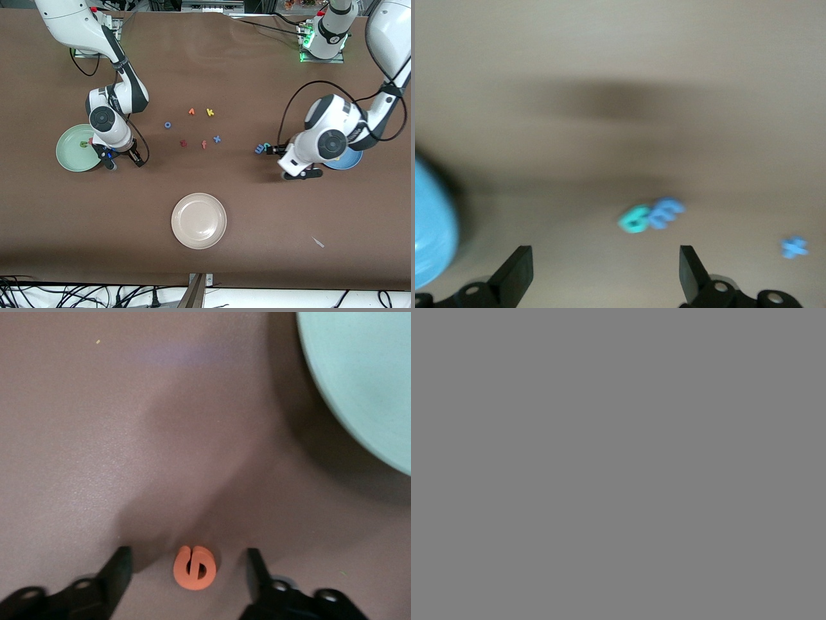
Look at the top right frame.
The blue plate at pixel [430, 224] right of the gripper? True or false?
False.
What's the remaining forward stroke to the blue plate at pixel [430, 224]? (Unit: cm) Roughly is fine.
Roughly 9 centimeters.
